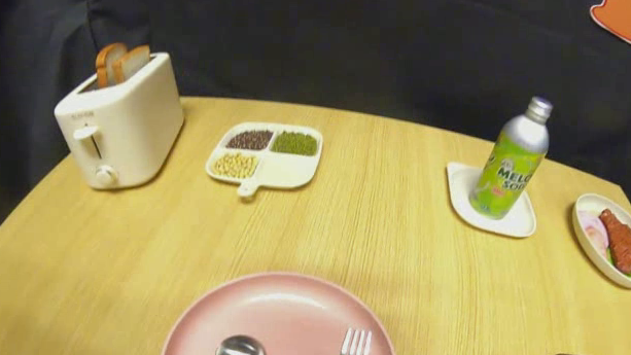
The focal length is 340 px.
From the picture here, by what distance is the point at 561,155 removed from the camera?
2.211 ft

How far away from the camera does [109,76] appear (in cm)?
39.6

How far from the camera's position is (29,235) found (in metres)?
0.38

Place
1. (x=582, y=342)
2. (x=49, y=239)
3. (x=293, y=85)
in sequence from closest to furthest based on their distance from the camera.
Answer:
(x=582, y=342), (x=49, y=239), (x=293, y=85)

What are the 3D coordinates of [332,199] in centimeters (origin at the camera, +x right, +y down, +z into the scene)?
(2.4, 3.4, 46.9)

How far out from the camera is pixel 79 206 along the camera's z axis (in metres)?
0.44

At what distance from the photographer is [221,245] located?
1.271 ft

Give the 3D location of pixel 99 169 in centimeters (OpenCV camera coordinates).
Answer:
(-30.9, -3.0, 41.9)

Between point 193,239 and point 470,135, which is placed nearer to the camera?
point 193,239

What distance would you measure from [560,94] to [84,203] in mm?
943

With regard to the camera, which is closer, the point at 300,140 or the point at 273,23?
the point at 300,140

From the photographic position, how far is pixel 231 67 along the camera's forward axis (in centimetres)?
80.2

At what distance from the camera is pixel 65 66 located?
2.336 ft

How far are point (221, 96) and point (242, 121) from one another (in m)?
0.28

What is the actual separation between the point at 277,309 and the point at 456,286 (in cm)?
20.7

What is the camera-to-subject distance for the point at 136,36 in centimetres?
78.1

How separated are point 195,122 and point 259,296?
18.33 inches
